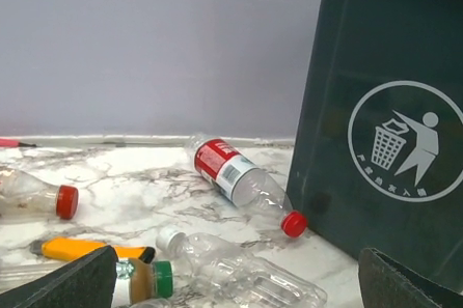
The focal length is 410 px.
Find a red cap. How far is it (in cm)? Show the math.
Location: (69, 195)
Edge pixels: (64, 219), (69, 186)
Apparent size = sqrt((69 - 64)^2 + (219 - 186)^2) = 33 px
Actual size ≈ 4.2 cm
Distance = focal length * actual size / apparent size = 410 * 4.2 / 33 = 52.2 cm
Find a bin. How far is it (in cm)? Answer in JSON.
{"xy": [442, 126], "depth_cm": 38.5}
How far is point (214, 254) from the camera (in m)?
0.485
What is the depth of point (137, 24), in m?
0.596
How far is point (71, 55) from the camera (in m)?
0.601
